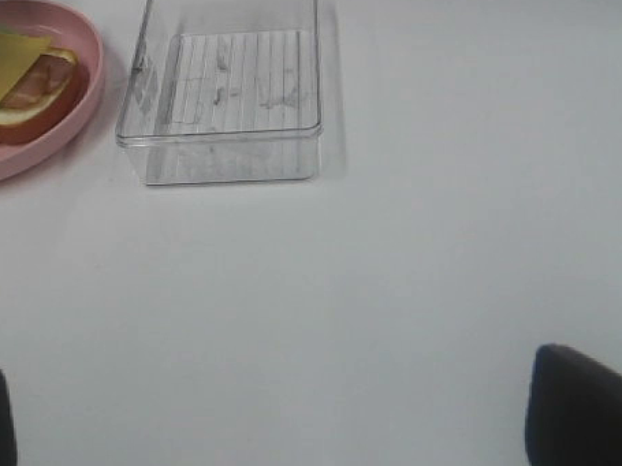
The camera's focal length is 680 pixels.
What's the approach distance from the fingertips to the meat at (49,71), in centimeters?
roughly 42.2 centimeters

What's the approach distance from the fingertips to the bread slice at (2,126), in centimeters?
roughly 38.2 centimeters

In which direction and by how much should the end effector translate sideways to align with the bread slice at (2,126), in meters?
0.173 meters left

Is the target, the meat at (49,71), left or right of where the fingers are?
left

